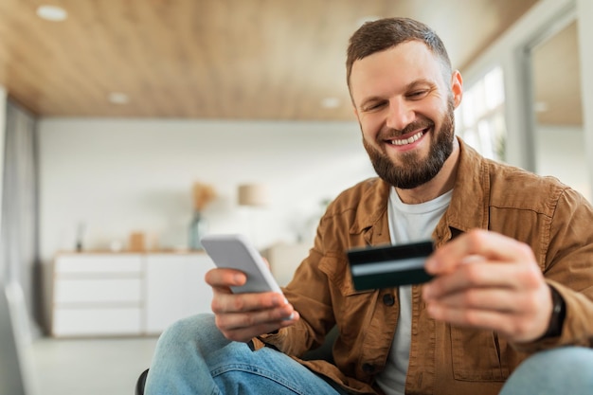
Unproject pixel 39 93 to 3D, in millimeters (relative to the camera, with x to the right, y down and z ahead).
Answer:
(-2822, -1143, 5918)

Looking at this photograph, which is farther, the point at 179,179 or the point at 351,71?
the point at 179,179

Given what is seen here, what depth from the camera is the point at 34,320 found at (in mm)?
6387

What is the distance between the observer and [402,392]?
131cm

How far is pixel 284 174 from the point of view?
7.34 metres

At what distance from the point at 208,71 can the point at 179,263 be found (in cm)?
239

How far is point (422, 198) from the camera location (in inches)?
56.4

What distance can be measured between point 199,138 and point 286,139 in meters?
1.18

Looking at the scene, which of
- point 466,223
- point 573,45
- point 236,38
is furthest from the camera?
point 236,38

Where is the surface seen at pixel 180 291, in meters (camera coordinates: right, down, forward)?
(-1.37, 1.11, 6.37)

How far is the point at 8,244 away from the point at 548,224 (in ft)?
19.5

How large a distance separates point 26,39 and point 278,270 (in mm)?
3401

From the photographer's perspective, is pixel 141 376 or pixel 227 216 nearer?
pixel 141 376

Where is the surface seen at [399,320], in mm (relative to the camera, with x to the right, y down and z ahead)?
(255, 305, 1337)

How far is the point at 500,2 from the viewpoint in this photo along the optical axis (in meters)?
3.93

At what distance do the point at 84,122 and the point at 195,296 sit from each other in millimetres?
2790

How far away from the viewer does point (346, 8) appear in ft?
12.9

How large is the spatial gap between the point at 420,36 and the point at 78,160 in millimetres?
6515

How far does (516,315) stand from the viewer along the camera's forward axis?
0.71 meters

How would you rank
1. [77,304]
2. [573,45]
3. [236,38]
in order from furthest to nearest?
1. [77,304]
2. [236,38]
3. [573,45]

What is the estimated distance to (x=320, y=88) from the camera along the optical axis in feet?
19.2

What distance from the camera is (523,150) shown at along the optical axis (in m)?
4.39

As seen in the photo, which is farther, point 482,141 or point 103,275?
point 103,275
